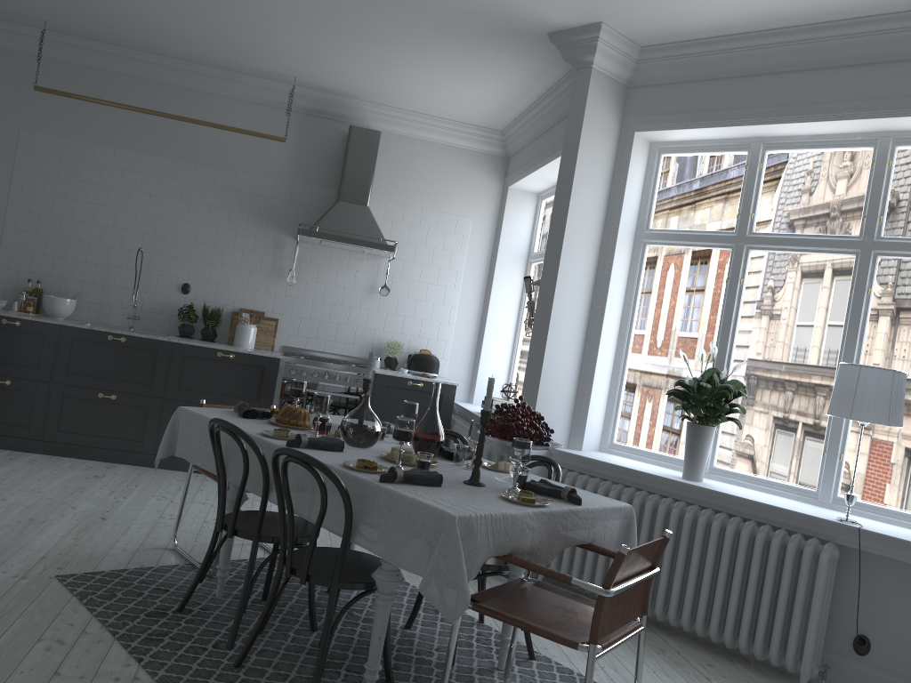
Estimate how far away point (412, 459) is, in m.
3.42
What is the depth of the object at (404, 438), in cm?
315.6
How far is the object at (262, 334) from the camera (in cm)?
690.5
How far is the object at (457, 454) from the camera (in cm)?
377.1
